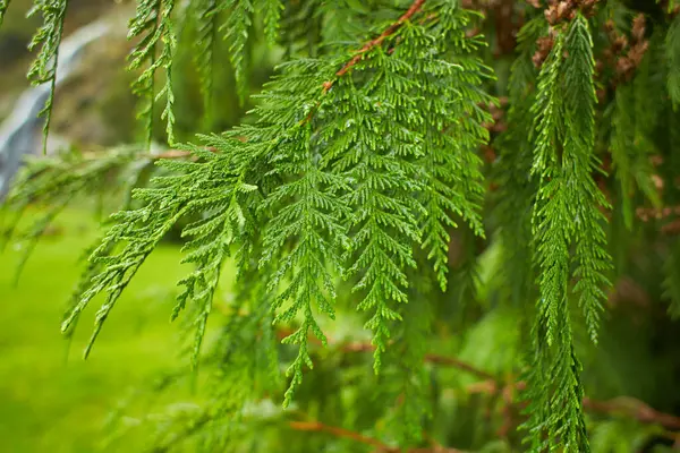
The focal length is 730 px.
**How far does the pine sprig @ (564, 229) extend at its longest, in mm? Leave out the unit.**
210

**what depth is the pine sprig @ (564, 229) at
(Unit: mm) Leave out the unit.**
347

